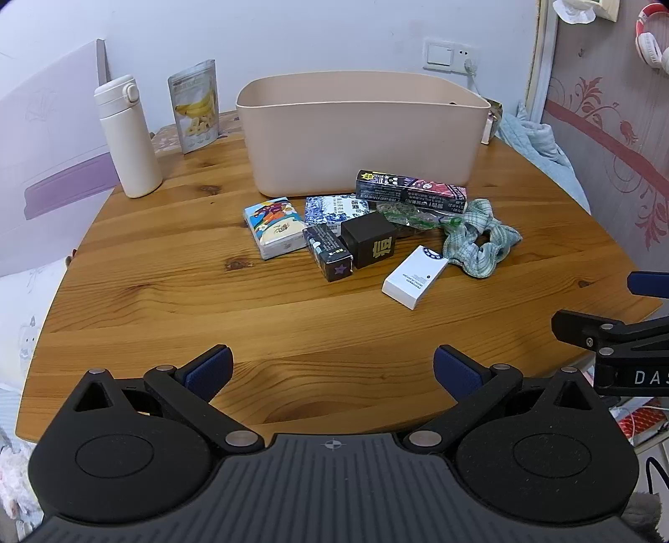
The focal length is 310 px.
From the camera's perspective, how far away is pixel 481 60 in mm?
660

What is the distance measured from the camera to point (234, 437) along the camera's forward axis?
0.201 ft

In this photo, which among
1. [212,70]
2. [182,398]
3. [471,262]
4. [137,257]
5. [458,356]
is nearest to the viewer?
[182,398]

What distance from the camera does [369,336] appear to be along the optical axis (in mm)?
228

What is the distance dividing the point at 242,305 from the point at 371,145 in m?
0.204

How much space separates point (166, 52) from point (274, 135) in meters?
0.542

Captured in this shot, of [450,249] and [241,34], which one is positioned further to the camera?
[241,34]

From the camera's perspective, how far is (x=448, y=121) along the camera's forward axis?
28.7 cm

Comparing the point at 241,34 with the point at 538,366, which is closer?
the point at 538,366

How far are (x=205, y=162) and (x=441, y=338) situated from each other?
428 mm

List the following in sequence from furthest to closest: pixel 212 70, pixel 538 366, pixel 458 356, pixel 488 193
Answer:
pixel 212 70
pixel 488 193
pixel 538 366
pixel 458 356

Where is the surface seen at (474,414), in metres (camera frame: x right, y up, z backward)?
(0.036, -0.036, -0.068)

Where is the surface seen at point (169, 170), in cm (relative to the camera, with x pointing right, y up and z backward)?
(-27.0, 16.9, -43.9)

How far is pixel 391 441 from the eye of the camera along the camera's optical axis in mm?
60

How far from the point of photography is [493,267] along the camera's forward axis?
259 mm

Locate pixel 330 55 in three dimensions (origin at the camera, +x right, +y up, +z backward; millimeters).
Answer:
(-10, 522, -612)

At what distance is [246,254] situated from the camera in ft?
0.958

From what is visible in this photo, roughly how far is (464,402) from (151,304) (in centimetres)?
26.6

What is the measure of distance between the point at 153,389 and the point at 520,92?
1111 mm

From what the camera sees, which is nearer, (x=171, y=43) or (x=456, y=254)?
(x=456, y=254)

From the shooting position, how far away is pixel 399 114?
0.908 ft

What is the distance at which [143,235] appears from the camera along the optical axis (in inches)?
12.54

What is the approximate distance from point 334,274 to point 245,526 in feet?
0.754
